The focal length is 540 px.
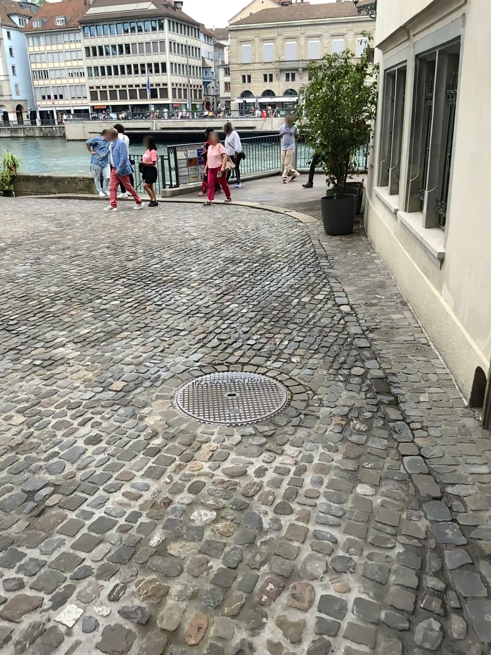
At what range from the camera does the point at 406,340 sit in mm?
4102

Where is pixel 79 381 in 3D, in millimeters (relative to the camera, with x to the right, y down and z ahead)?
(-1080, 398, 3562)

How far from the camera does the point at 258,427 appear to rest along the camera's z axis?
3012 millimetres

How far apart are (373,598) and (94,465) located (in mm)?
1423

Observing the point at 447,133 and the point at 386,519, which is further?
the point at 447,133

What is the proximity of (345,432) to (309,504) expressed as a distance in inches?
25.9

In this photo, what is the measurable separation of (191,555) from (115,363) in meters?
1.97

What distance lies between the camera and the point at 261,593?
1.91m

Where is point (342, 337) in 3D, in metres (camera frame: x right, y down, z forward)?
(0.75, 0.13, 4.18)

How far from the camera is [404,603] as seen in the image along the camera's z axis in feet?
6.17

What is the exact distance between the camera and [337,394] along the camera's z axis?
11.0ft

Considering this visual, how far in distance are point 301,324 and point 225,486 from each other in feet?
7.11

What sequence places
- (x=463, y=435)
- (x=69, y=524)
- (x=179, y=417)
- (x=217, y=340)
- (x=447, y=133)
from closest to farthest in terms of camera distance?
(x=69, y=524) < (x=463, y=435) < (x=179, y=417) < (x=217, y=340) < (x=447, y=133)

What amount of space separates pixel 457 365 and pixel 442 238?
1.34 meters

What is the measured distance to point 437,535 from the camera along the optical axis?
2199 mm

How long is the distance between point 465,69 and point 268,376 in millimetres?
2255

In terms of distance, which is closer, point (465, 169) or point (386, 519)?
point (386, 519)

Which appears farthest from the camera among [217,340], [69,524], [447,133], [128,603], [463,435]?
[447,133]

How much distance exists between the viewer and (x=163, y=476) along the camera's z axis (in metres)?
2.57

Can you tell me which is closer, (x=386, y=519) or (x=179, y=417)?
(x=386, y=519)

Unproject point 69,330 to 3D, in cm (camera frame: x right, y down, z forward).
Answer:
(-143, 8, 445)

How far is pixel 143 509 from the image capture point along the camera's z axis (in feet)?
7.67

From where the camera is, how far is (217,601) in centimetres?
188
